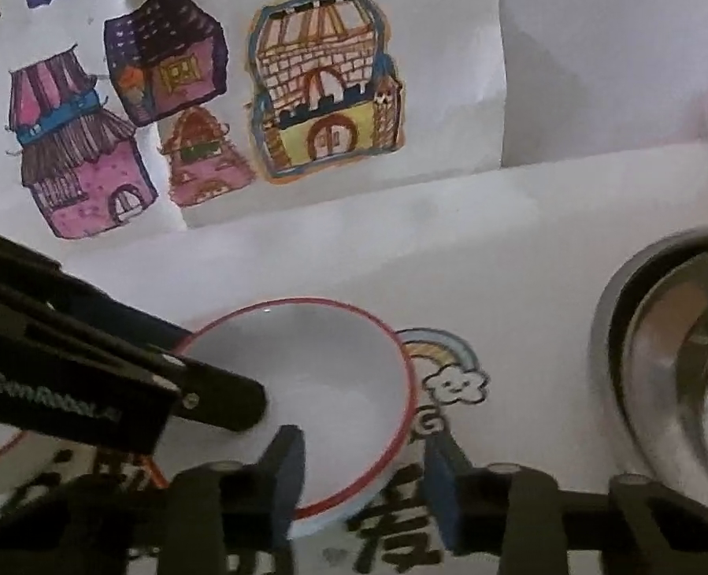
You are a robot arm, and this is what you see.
**Question:** From this vantage point, how far off is the red-rimmed bowl near column 324, row 395? Measure in m. Answer in JSON.
**Answer:** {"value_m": 0.194}

**Question:** From the camera, how far is point column 491, row 135? Measure in m. Answer in JSON.
**Answer:** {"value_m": 0.323}

**Question:** Give the depth of point column 0, row 211 relative to the camera. Measure in m. Answer in JSON.
**Answer:** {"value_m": 0.307}

**Question:** What's the camera depth reading for point column 72, row 53? Measure in m. Answer in JSON.
**Answer:** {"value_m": 0.261}

